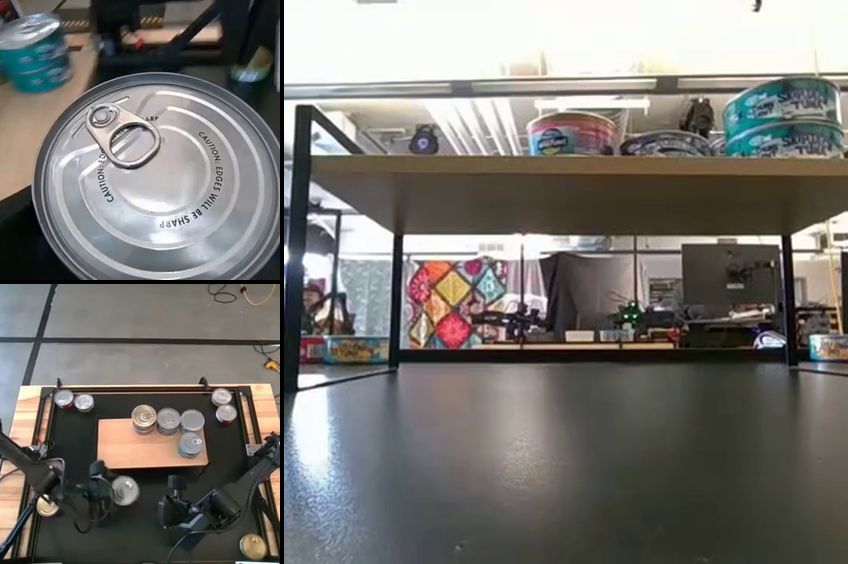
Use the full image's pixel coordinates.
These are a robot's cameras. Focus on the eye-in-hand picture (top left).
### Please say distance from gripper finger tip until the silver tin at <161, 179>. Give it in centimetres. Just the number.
2

